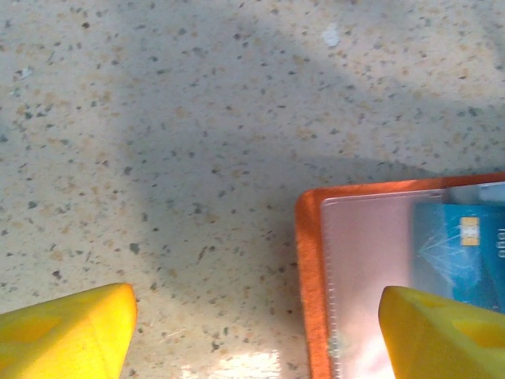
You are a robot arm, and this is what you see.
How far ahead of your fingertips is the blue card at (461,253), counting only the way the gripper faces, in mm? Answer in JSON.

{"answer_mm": 28}

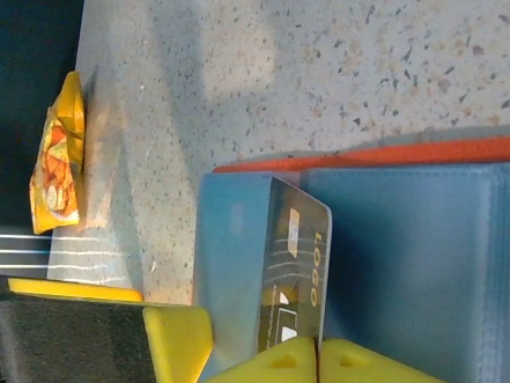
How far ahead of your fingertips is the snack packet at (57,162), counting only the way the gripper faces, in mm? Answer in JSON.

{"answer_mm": 281}

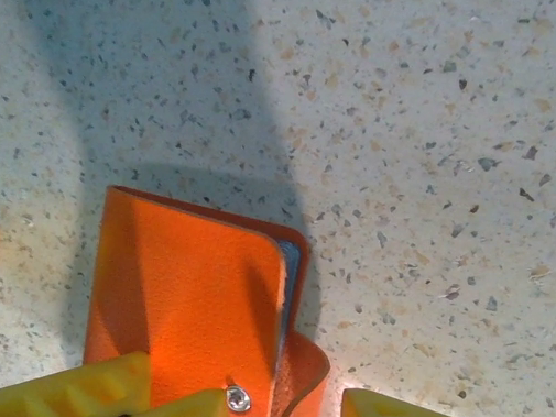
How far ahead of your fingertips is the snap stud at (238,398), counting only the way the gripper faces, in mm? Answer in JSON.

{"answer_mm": 21}

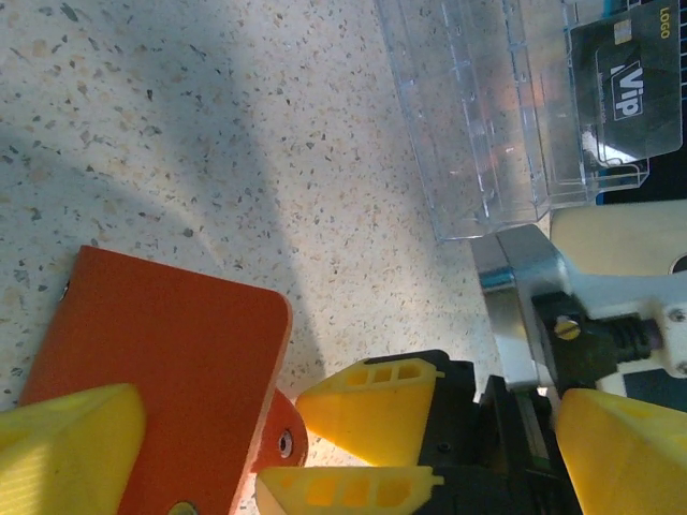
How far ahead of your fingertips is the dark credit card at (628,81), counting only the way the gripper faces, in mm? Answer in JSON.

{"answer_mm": 194}

